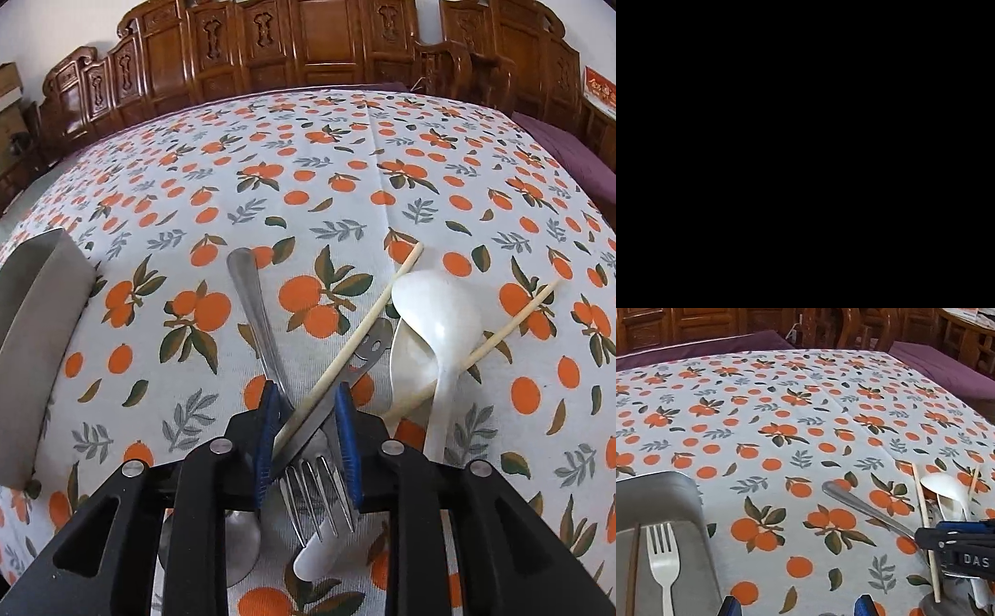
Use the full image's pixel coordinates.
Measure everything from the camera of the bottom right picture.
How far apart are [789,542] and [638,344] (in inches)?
46.89

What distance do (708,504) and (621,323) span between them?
1.153 m

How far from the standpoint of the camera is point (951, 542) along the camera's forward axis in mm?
207

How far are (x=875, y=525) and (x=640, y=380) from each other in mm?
504

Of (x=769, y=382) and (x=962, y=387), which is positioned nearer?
(x=769, y=382)

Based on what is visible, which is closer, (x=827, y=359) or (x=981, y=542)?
(x=981, y=542)

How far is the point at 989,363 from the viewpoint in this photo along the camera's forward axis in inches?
49.49

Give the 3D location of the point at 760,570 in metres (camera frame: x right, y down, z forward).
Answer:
(-0.035, 0.084, 0.240)

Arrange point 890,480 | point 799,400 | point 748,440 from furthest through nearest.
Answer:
1. point 799,400
2. point 748,440
3. point 890,480

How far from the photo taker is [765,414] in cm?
45.1

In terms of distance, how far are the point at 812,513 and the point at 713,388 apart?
12.63 inches

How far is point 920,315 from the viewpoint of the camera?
1495 millimetres

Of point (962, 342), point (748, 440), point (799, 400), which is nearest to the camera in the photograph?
point (748, 440)

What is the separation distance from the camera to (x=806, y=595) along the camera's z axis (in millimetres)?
226

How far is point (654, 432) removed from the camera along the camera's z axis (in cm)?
39.3

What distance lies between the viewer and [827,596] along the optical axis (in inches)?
8.92

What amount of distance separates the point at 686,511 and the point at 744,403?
25.2 cm

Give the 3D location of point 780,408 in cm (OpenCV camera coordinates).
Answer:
(-3.6, -8.0, 47.1)

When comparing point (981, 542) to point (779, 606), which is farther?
point (779, 606)

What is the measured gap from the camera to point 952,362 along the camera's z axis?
50.85 inches

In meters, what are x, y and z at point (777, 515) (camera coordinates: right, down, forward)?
(-0.025, 0.049, 0.292)

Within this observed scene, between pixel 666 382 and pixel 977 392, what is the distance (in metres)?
1.044

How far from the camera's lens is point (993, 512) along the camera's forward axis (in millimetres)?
332
